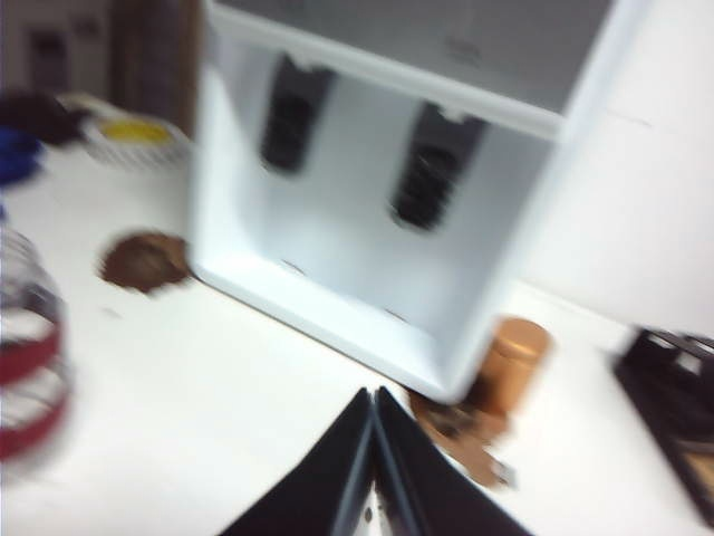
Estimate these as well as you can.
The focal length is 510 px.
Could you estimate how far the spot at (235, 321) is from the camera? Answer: Around 0.404 meters.
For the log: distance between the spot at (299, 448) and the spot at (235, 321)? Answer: Best guess: 0.126 meters.
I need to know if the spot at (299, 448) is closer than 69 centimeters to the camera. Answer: Yes
